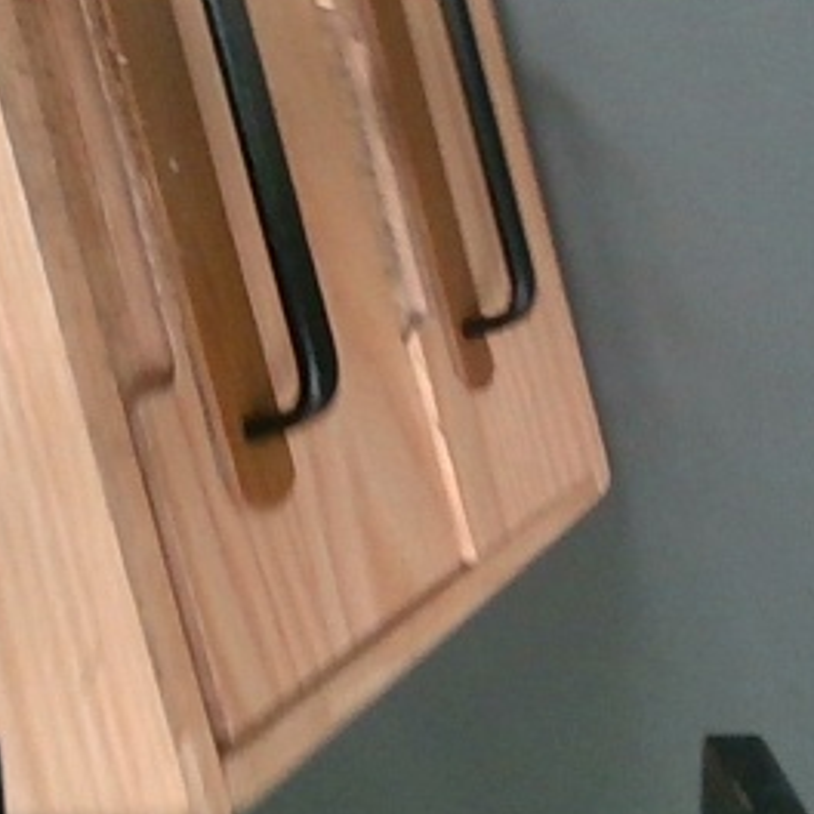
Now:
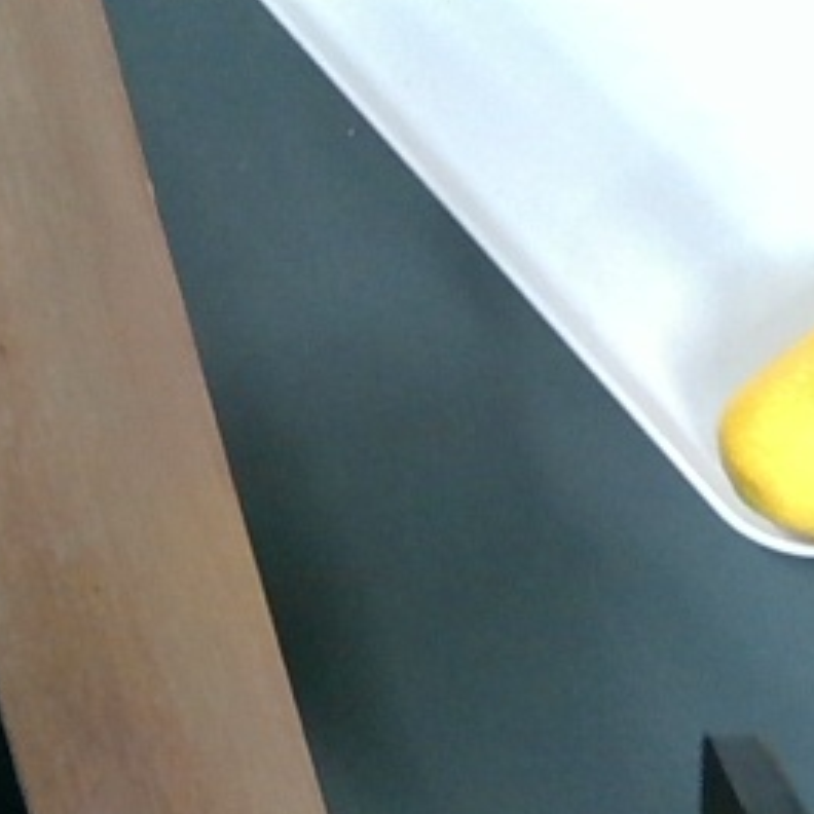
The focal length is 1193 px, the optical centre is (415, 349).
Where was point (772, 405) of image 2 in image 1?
out of view
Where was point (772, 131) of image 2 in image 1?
out of view
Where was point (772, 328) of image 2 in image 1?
out of view
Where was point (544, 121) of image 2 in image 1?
out of view
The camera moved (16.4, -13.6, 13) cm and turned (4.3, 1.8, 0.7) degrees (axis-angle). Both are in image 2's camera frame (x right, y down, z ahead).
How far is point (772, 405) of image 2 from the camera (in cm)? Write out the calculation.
Same point in image 1: out of view, so can't triangulate
Depth ≈ 31.0 cm
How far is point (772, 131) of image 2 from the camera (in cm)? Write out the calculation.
Same point in image 1: out of view, so can't triangulate
Depth ≈ 33.8 cm
